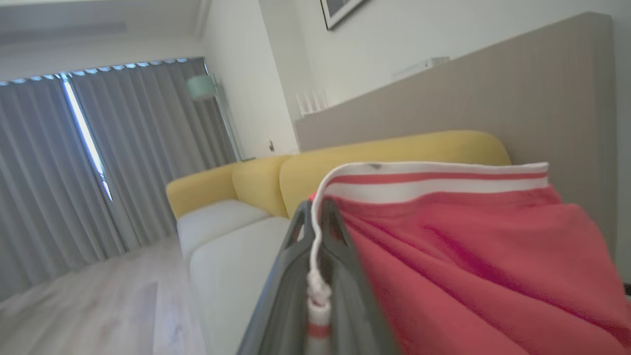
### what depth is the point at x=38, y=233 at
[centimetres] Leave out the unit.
246.7

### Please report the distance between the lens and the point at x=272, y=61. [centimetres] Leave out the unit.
179.0

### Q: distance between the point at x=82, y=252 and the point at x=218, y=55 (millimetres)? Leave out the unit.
2616

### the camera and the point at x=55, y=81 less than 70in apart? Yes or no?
no

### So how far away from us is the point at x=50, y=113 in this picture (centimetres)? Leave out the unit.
253.3

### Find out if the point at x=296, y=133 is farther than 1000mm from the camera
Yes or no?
yes

